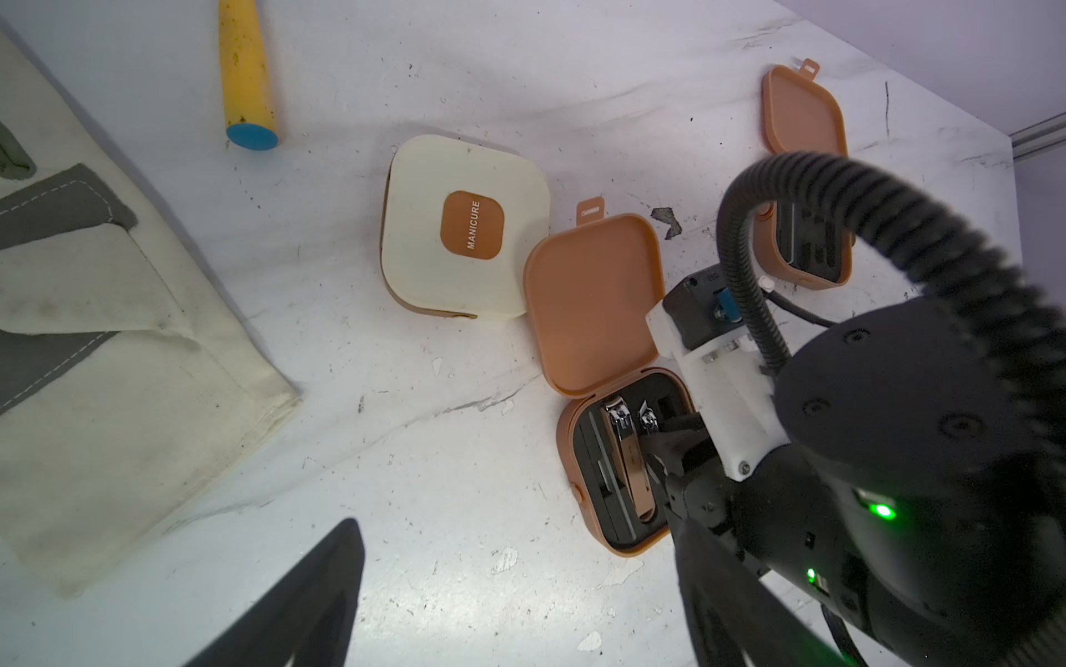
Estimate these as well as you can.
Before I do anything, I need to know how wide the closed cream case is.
103mm

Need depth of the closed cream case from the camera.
241mm

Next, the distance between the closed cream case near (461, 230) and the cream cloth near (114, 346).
193mm

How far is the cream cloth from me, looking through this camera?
197mm

